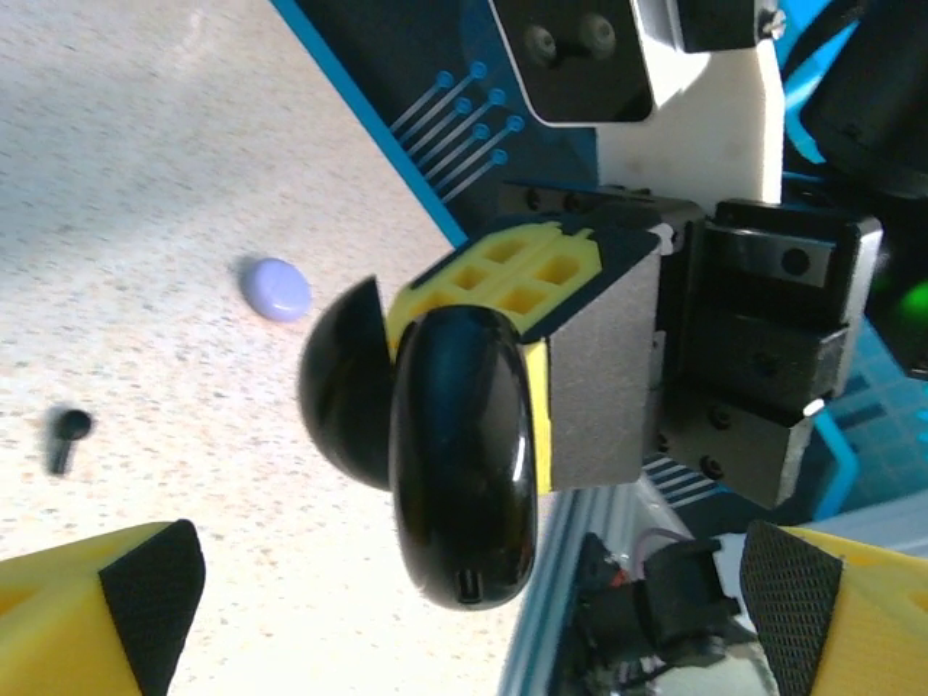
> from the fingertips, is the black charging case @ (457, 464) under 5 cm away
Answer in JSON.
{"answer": true}
